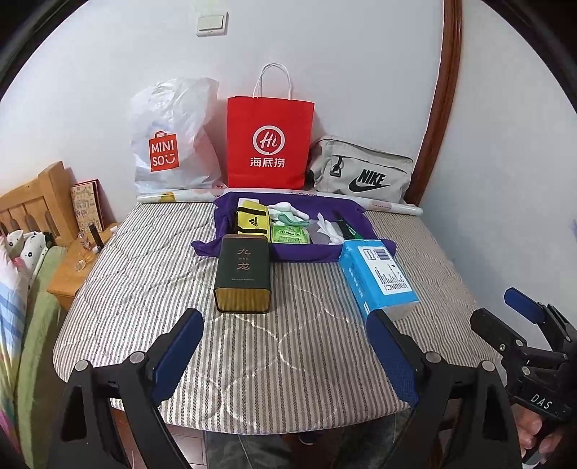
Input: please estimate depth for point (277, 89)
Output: around 53.6cm
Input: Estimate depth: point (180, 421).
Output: around 19.0cm
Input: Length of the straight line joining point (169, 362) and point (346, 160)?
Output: around 64.4cm
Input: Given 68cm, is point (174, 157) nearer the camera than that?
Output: yes
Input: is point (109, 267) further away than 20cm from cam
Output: yes
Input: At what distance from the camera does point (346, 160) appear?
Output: around 59.2cm
